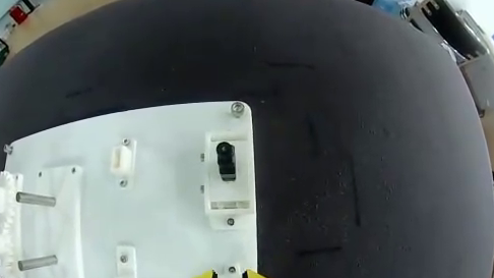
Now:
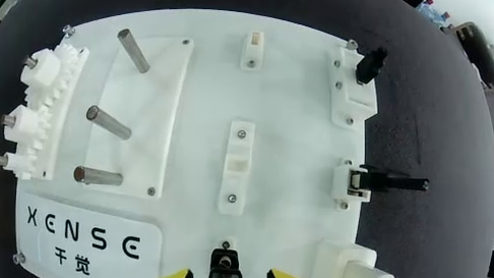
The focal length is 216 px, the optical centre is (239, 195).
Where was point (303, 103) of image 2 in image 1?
[175, 213]
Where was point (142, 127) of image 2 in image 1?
[63, 254]
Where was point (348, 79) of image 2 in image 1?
[210, 180]
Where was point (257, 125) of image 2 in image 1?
[136, 247]
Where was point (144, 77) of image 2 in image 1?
[55, 210]
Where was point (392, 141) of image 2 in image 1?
[309, 215]
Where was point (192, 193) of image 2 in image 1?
out of view
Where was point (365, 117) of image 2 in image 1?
[247, 213]
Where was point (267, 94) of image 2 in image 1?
[141, 212]
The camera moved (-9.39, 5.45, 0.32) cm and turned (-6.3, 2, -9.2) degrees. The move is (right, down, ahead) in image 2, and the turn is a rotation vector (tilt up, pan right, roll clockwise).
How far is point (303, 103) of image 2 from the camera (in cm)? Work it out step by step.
Match in image 1: (175, 213)
Lens distortion: too large to triangulate
Depth: about 13.8 cm
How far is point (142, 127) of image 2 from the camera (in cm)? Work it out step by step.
Match in image 1: (63, 254)
Lens distortion: too large to triangulate
Depth: about 12.4 cm
